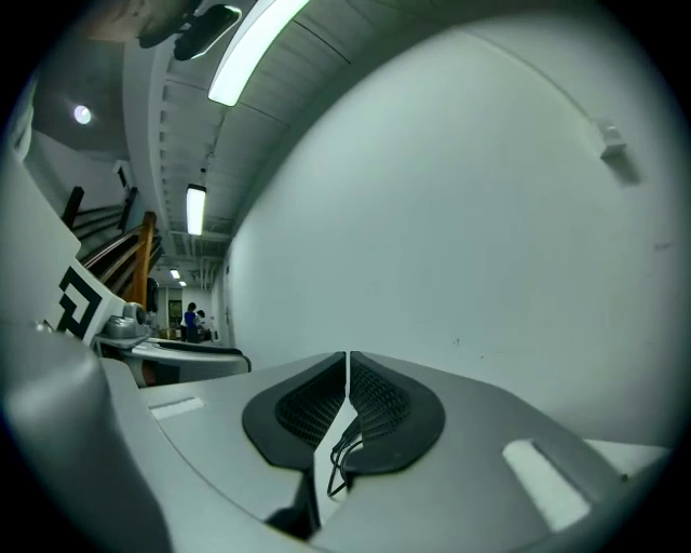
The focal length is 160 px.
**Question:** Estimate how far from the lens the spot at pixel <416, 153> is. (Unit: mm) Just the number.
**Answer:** 398

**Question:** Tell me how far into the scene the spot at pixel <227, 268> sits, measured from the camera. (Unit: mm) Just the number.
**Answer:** 2502

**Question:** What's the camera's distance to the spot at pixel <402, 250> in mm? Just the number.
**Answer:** 429

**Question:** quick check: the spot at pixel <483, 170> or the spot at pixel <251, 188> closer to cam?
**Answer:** spot at pixel <483, 170>

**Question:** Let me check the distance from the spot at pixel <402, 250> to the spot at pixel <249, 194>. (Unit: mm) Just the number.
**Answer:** 2145

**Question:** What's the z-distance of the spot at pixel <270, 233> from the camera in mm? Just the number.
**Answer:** 1100

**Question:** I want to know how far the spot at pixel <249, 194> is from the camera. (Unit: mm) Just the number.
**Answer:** 1778

